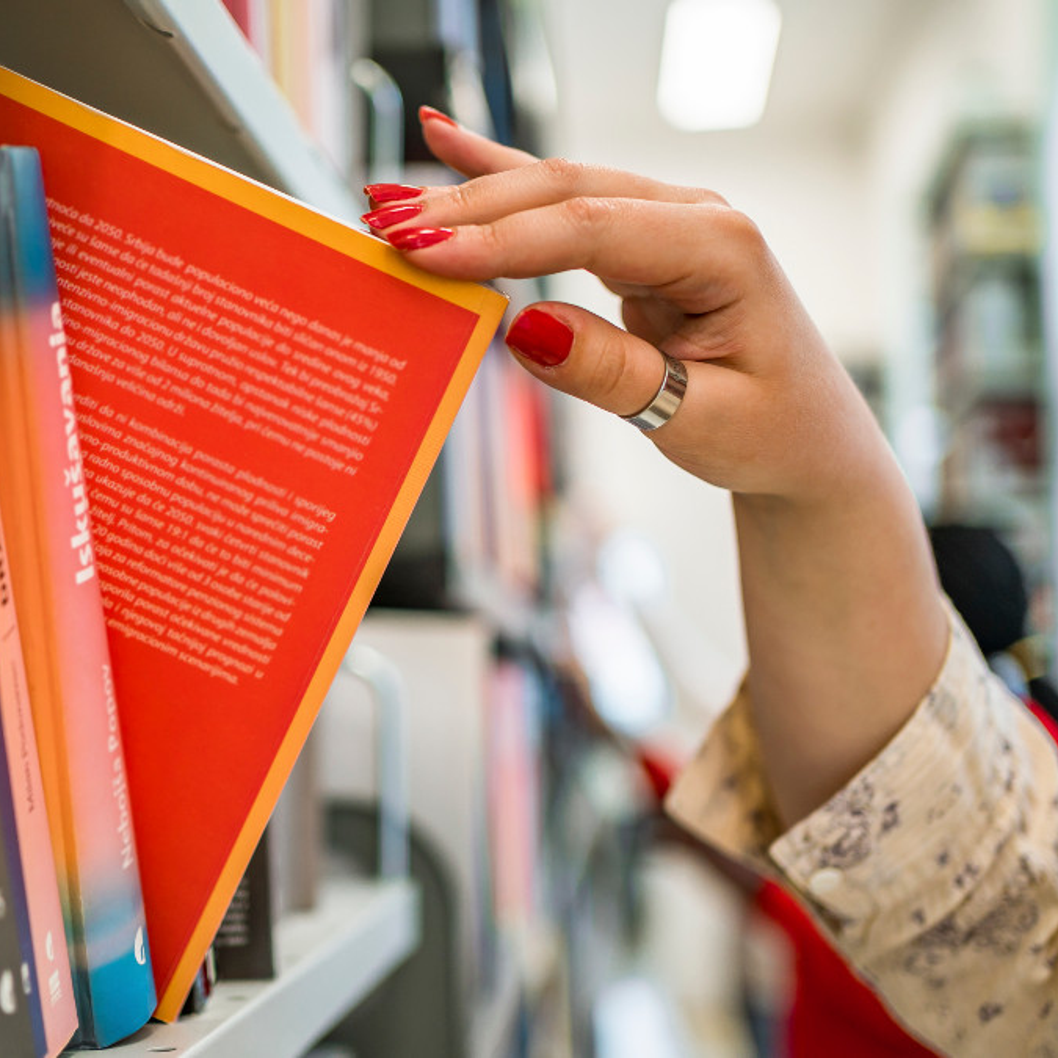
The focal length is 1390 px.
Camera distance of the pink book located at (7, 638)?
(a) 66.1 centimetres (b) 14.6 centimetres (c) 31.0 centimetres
(c) 31.0 centimetres
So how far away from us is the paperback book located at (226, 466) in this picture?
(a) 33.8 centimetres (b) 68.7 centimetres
(a) 33.8 centimetres
